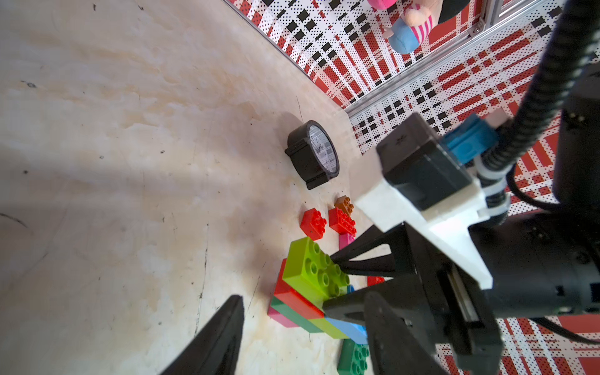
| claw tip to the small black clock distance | 10.0 inches |
